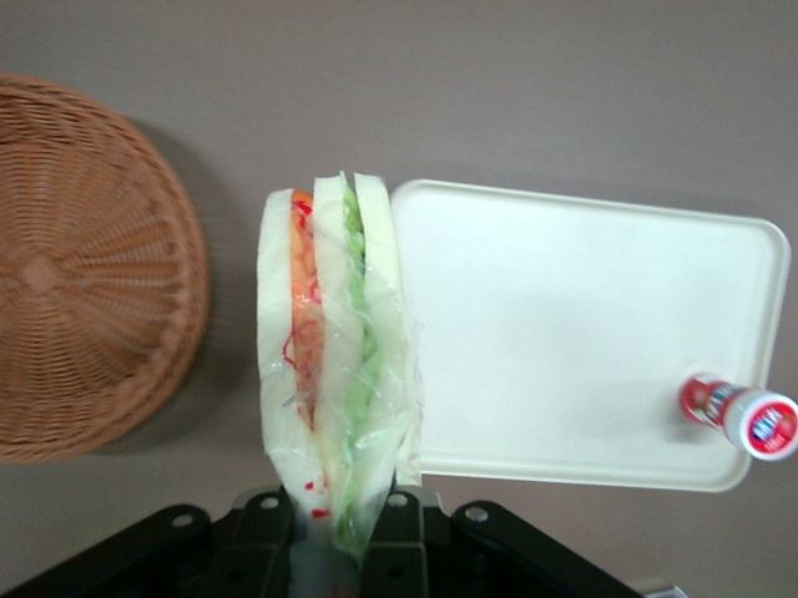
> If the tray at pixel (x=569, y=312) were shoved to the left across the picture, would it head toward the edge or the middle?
the middle
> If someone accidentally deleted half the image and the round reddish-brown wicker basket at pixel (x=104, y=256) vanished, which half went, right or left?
left
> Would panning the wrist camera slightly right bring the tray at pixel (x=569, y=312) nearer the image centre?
yes
